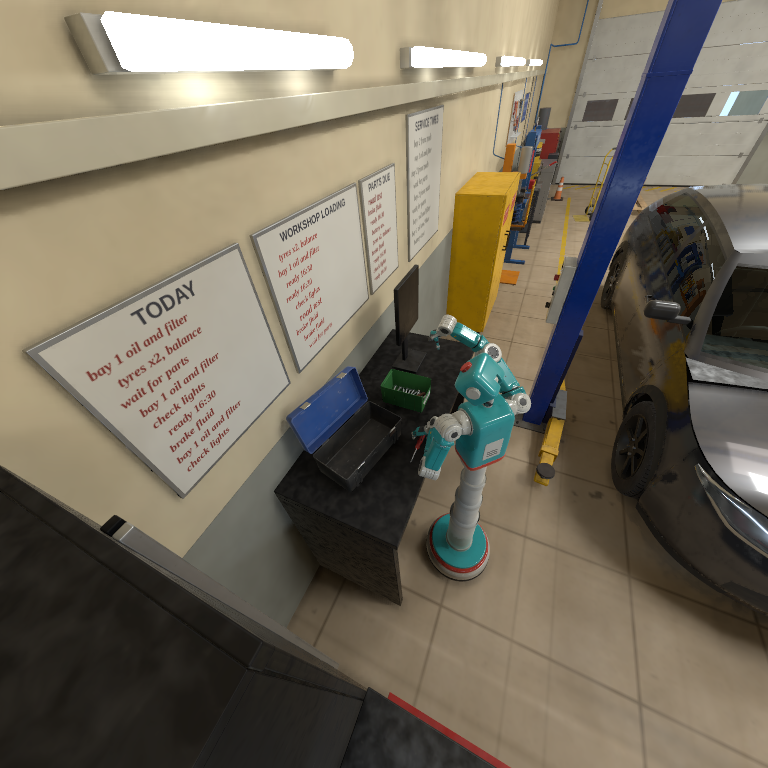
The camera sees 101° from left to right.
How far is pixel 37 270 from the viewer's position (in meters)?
0.573

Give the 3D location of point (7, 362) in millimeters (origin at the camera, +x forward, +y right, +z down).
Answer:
(566, -676, -39)

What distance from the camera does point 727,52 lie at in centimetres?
610.8

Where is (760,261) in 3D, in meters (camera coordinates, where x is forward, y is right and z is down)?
(1.948, 2.328, -0.757)

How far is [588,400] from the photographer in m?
2.955

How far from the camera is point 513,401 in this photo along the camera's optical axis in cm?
119.6

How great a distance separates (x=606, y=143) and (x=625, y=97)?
2.693 ft

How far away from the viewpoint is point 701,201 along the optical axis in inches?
104.39

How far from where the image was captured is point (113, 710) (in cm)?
27.3

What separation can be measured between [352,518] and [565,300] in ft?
5.975

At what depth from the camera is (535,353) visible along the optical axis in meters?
3.497

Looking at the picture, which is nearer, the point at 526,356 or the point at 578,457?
the point at 578,457

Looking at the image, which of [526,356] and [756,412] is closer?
[756,412]

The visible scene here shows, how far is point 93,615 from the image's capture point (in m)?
0.326

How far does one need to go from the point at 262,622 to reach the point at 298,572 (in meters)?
1.116

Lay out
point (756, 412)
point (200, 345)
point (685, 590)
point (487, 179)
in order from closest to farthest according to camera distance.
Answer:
point (200, 345)
point (756, 412)
point (685, 590)
point (487, 179)

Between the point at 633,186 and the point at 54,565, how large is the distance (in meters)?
2.290

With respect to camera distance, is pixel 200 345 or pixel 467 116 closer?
pixel 200 345

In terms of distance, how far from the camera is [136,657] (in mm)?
298

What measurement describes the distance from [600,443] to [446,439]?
7.097 feet

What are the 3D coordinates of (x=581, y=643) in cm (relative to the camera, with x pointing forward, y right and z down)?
(171.6, 107.6, 141.3)

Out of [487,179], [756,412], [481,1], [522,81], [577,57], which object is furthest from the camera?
[577,57]

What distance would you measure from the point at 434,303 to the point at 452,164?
45.71 inches
